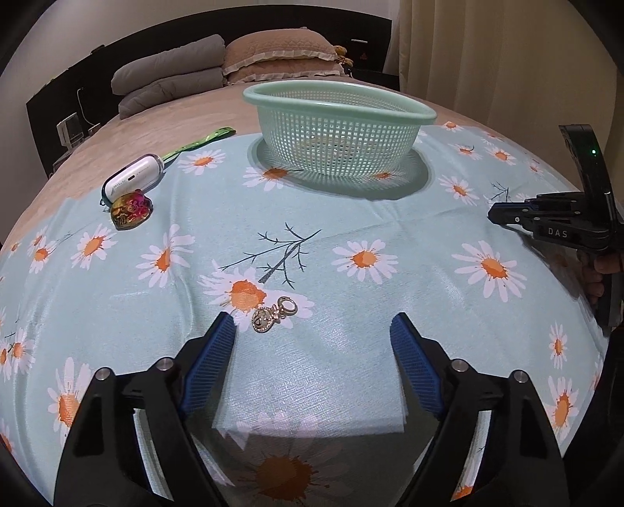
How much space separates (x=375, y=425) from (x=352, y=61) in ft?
6.438

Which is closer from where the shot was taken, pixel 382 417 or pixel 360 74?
pixel 382 417

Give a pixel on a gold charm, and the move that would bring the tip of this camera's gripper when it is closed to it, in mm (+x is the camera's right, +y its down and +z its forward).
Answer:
[273, 314], offset (-20, -3, -8)

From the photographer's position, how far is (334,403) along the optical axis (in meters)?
0.091

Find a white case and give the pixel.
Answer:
[132, 177]

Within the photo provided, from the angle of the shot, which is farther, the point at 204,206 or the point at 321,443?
the point at 204,206

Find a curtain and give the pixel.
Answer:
(506, 50)

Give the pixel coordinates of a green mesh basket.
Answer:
(339, 101)

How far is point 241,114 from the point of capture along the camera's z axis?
405 millimetres

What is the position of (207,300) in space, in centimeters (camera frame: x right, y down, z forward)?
(-5.9, 2.6, 12.6)

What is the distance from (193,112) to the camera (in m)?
0.486

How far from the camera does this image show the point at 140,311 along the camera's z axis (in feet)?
0.385

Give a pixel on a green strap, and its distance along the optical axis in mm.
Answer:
[202,142], 277 mm

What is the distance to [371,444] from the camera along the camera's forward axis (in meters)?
0.077

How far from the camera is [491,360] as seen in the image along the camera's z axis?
0.099 m

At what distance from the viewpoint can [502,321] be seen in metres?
0.115

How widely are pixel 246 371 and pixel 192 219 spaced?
0.419 feet

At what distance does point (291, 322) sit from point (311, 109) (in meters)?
0.144

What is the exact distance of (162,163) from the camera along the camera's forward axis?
0.232 m

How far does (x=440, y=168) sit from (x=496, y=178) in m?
0.106

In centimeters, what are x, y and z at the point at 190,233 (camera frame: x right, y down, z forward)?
(-9.0, -1.5, 16.3)

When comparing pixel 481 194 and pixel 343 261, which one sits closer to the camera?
pixel 343 261
